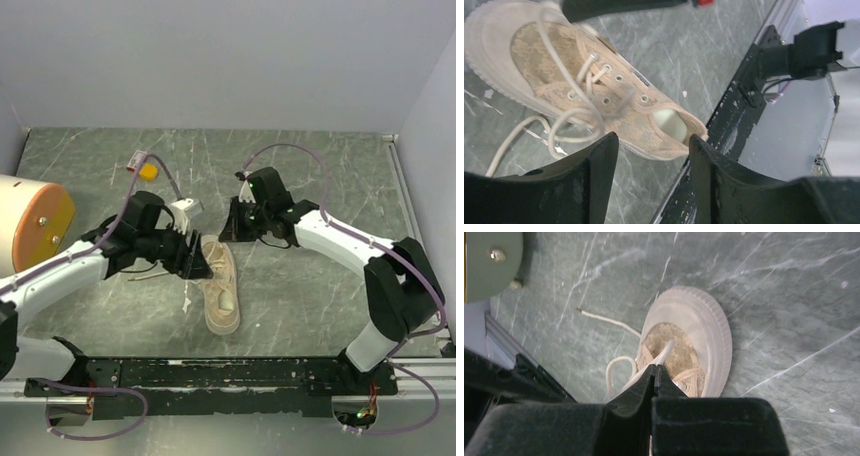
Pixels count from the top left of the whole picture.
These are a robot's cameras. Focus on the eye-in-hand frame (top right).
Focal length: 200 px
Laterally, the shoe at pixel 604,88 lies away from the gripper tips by 2.0 inches to the left.
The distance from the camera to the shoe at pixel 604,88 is 7.7 inches.
